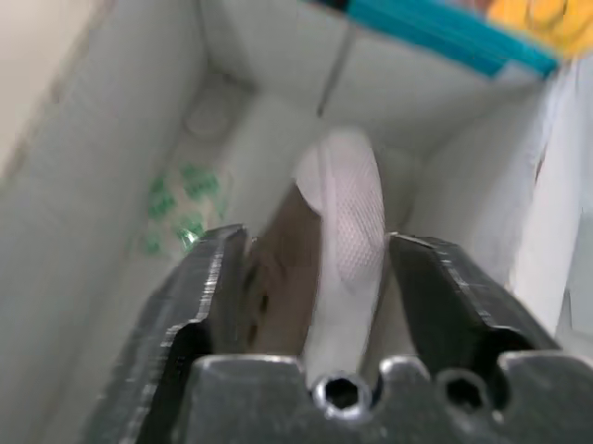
Going straight from the surface at (503, 276) to the shoe seen at (338, 223) covers 1.9 inches.
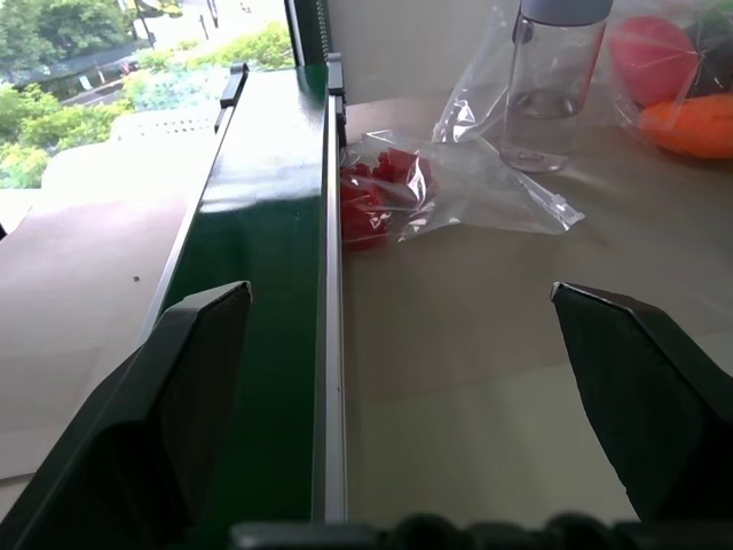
Going straight from the surface at (313, 313) to the surface at (47, 430) covers 6.5 inches.
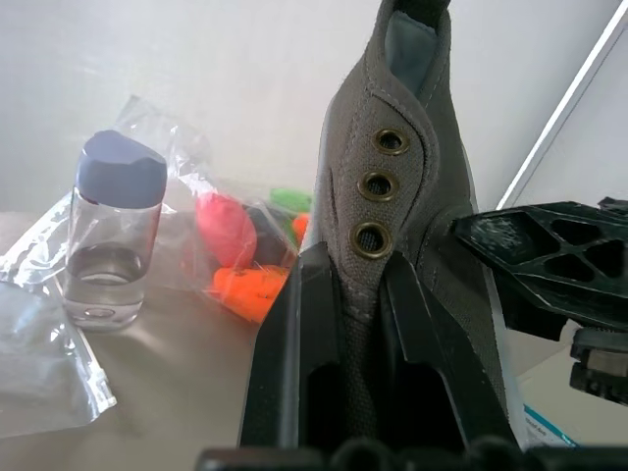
Going straight from the surface at (29, 309) to the bottle seen at (114, 241) covers 4.3 inches.
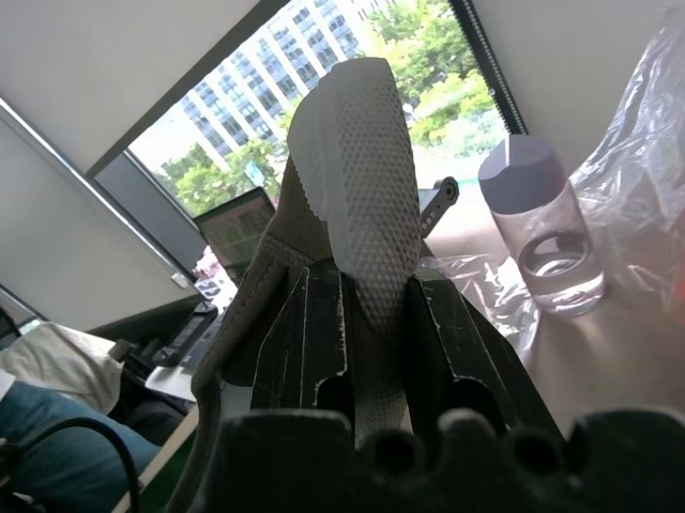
Going straight from the surface at (196, 321) to the sole seen at (358, 182) covers 39.2 inches.
